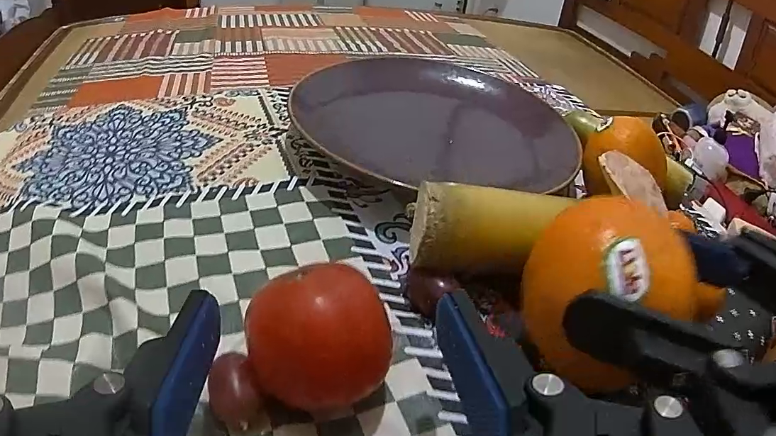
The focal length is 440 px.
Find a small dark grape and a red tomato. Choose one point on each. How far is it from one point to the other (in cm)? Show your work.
Small dark grape: pixel (235, 391), depth ≈ 12.6 cm
Red tomato: pixel (319, 337), depth ≈ 11.7 cm
Difference across the image ≈ 3.6 cm
Depth difference = 12.6 - 11.7 = 0.9 cm
Distance = √(difference across the image² + depth difference²) = √(3.6² + 0.9²) = 3.7 cm
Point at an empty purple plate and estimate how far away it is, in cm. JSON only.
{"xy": [433, 135], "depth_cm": 28.1}
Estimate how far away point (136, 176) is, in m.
0.240
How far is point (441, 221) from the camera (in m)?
0.163
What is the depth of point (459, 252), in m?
0.165
